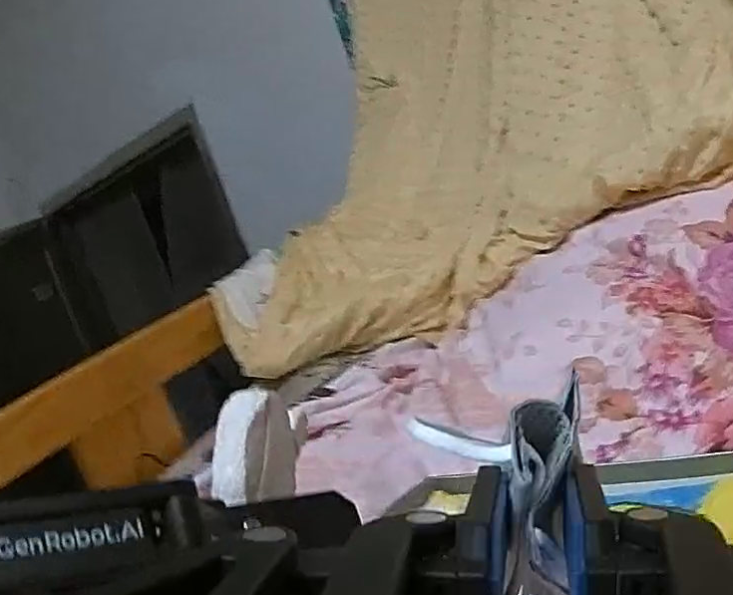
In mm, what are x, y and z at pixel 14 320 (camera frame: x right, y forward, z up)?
(-1071, 2051, -64)

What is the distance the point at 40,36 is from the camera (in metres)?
1.991

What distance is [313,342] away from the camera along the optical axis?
0.767 m

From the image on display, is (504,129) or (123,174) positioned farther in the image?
(123,174)

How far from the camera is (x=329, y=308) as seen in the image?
0.794 metres

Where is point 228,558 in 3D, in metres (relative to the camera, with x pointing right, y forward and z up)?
(-0.018, 0.087, -0.032)

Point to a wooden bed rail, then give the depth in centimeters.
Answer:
(56, 422), 65.0 centimeters

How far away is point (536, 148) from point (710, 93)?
20.2 cm

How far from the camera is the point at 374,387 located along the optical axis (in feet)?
2.167

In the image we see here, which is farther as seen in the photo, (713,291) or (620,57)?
(620,57)

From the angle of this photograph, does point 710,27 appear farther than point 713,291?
Yes

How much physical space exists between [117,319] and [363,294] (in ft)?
5.589

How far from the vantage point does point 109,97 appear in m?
1.858

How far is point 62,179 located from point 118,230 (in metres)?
0.250

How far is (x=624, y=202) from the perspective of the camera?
663mm

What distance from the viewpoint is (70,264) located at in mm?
2240

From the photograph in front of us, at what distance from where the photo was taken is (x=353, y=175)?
1100 mm

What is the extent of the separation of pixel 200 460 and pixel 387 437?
0.711ft
